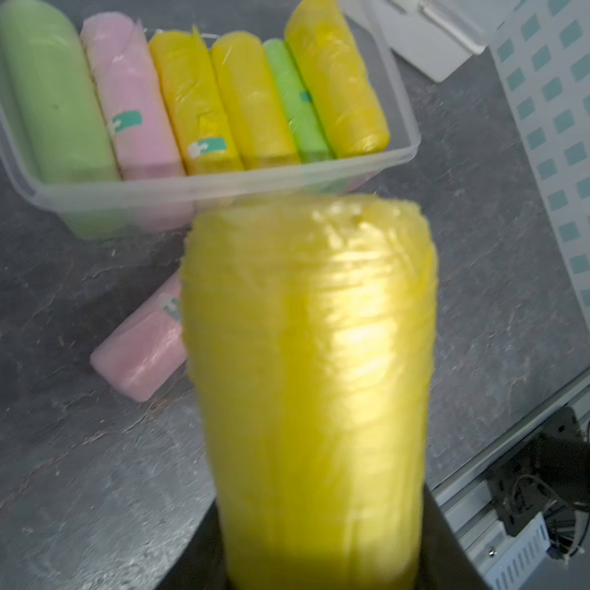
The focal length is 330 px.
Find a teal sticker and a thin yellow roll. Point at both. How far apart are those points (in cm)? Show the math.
Teal sticker: at (213, 144), depth ≈ 25.0 cm
Thin yellow roll: at (239, 58), depth ≈ 27.0 cm
Gap in the image plane ≈ 7.6 cm
Depth gap = 27.0 - 25.0 = 2.0 cm
Total distance = √(gap in the image plane² + depth gap²) = √(7.6² + 2.0²) = 7.9 cm
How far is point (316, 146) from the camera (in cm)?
29.7
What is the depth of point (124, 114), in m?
0.23
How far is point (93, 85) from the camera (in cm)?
22.5
